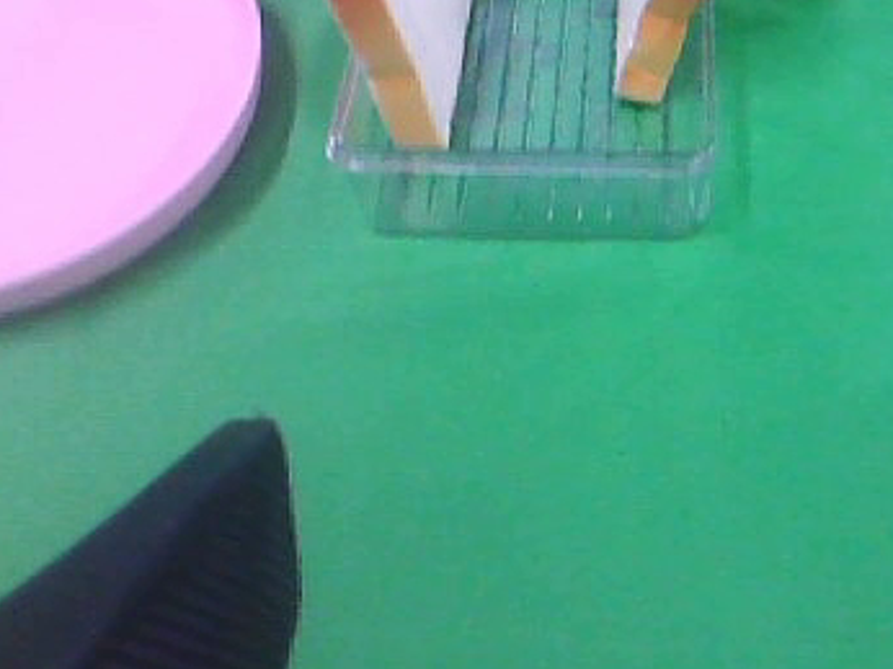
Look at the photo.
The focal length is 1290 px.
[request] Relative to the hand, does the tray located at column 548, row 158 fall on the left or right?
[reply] left
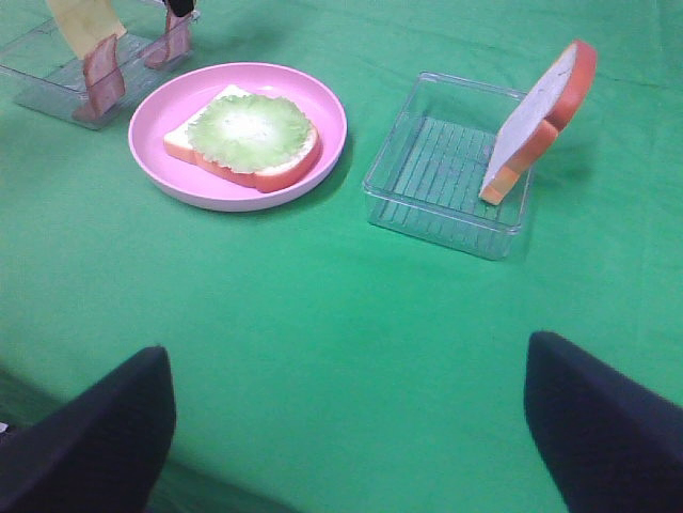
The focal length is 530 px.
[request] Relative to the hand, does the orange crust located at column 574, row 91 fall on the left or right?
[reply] right
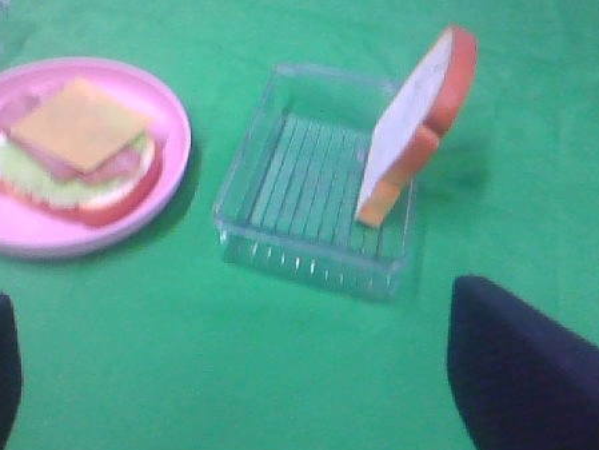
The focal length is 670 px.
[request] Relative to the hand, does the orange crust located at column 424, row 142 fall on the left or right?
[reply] right
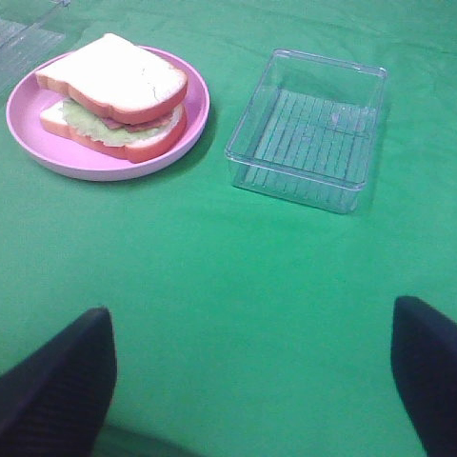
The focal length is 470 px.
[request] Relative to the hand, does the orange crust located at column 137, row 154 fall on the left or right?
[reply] left
